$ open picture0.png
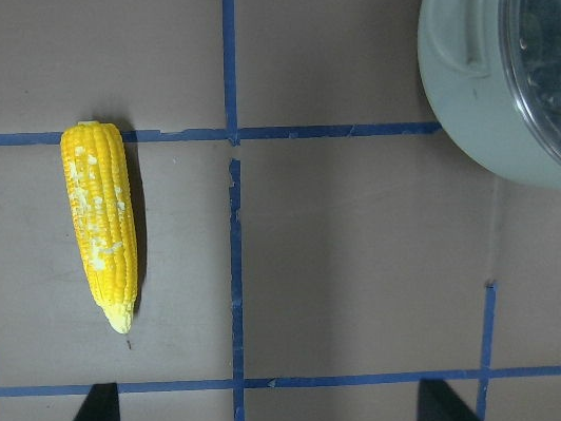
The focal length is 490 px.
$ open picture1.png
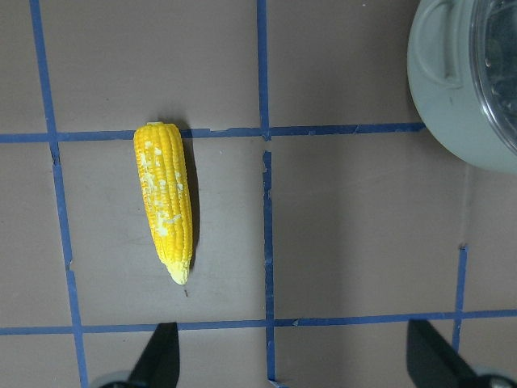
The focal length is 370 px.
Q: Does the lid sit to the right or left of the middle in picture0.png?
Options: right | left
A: right
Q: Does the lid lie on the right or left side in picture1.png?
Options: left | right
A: right
